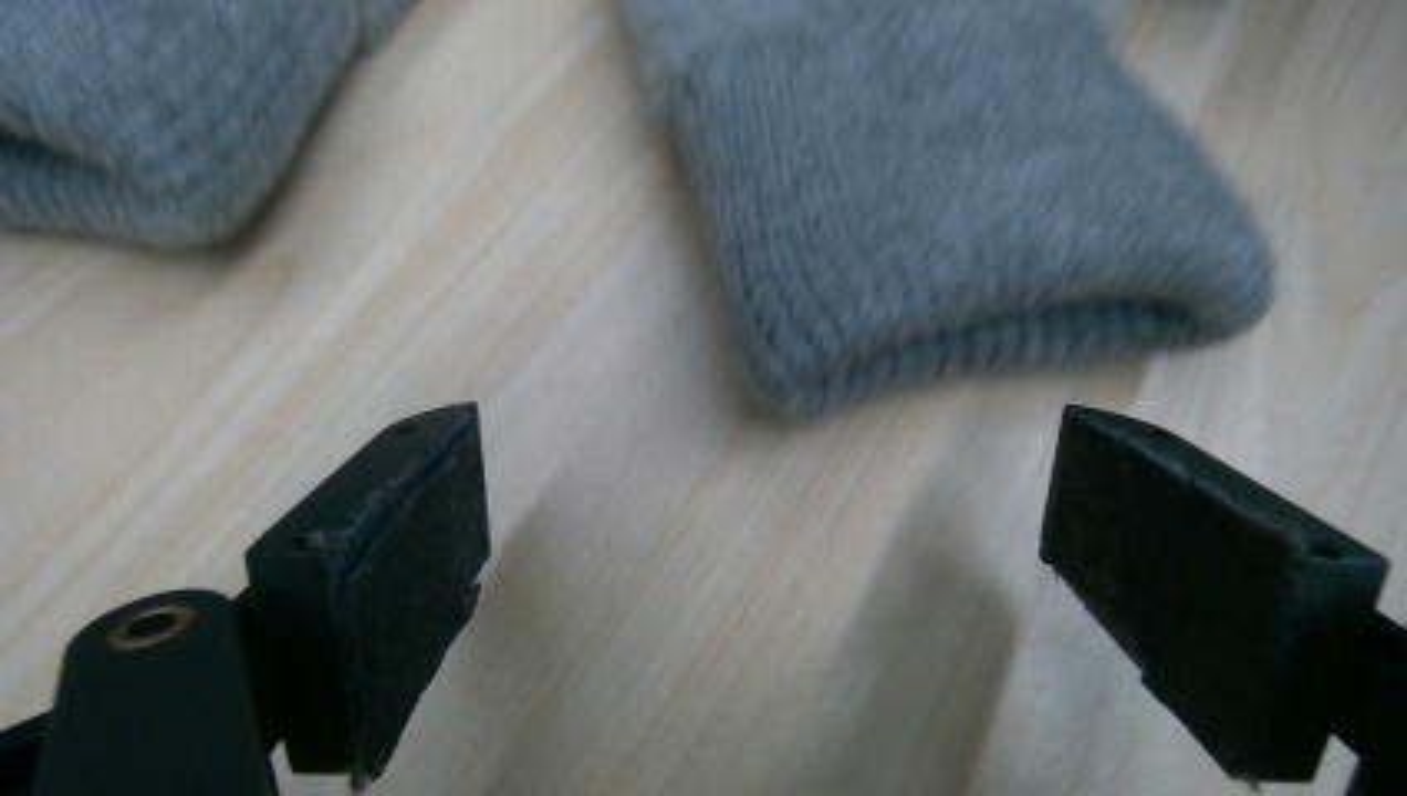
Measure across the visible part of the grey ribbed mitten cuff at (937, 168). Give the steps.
Physical size ≈ 8.5 cm
Edge pixels: (704, 209), (1175, 128)
Size in the image = √((1175 - 704)² + (209 - 128)²) = 478 px
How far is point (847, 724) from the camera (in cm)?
10.3
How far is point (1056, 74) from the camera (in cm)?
13.1
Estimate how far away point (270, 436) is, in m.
0.118
